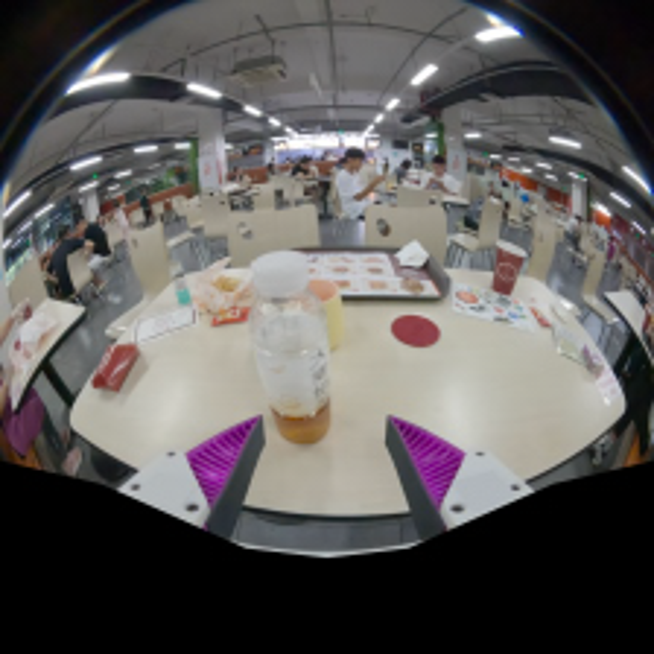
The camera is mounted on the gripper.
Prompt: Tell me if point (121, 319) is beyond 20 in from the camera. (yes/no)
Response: Yes.

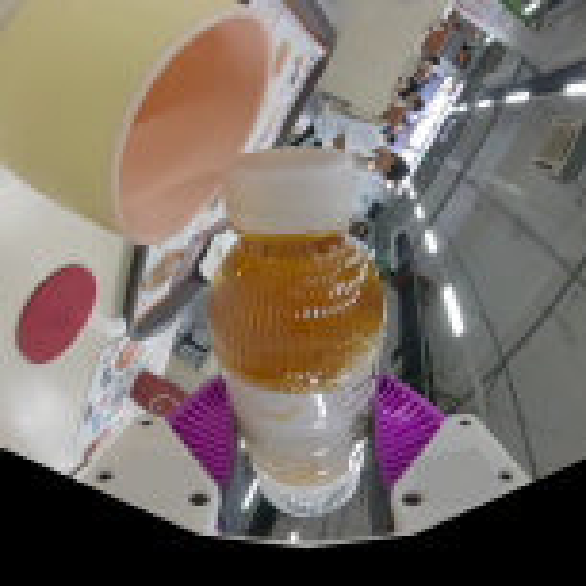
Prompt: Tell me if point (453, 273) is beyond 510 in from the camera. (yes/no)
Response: No.

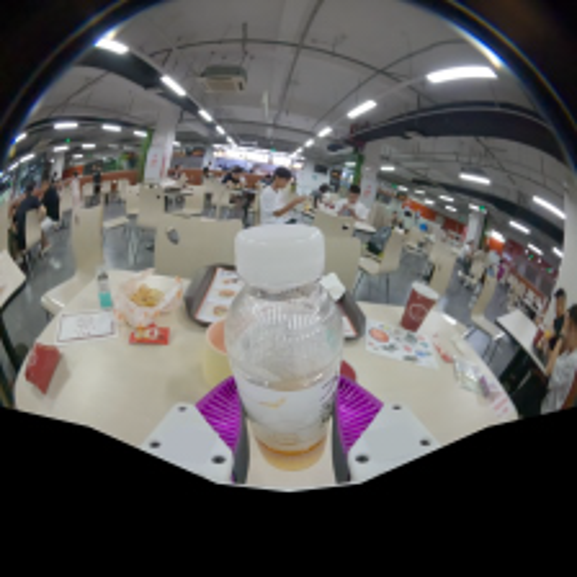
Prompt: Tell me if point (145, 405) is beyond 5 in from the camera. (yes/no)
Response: Yes.

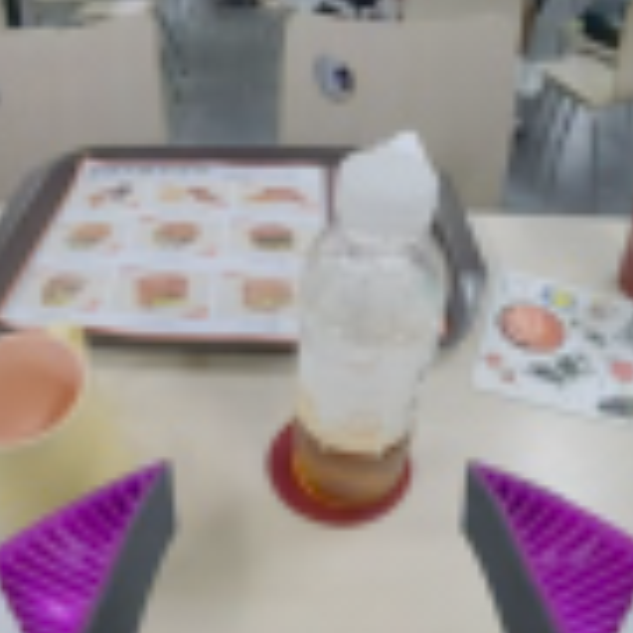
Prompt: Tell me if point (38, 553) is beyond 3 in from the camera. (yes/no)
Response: Yes.

